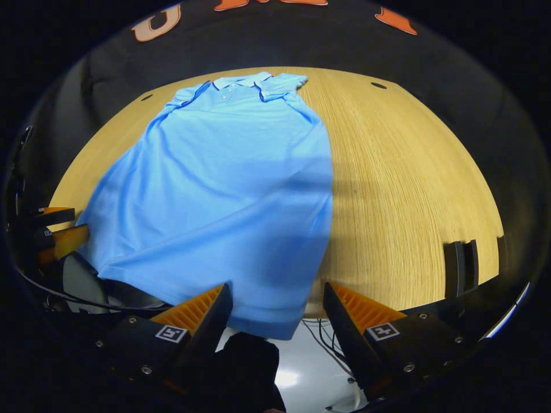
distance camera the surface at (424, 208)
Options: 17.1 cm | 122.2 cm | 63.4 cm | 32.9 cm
17.1 cm
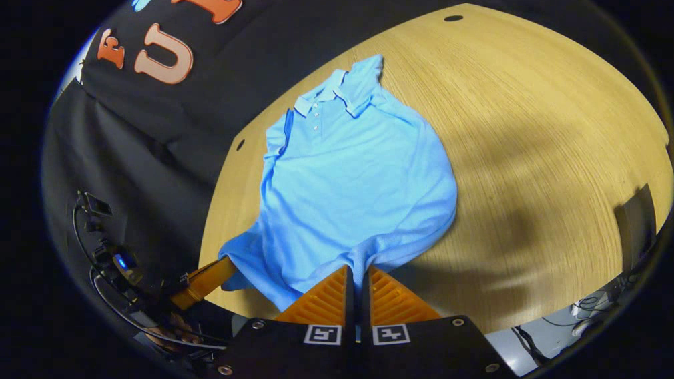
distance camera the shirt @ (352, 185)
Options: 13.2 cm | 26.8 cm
26.8 cm
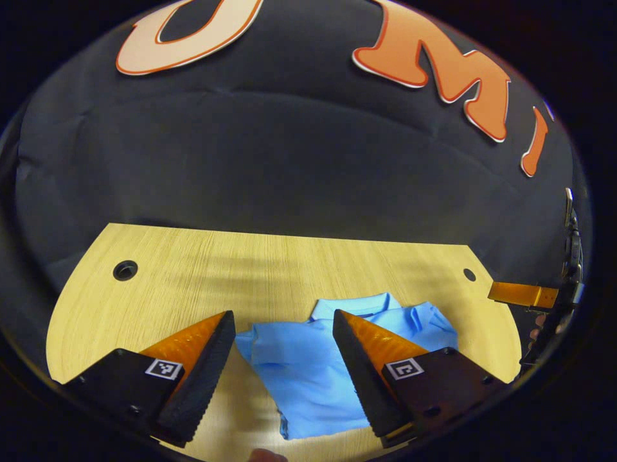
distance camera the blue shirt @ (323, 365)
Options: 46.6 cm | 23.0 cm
23.0 cm
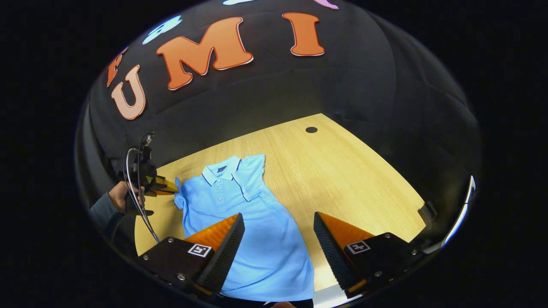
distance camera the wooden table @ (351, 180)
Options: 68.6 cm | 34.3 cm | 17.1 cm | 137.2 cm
34.3 cm
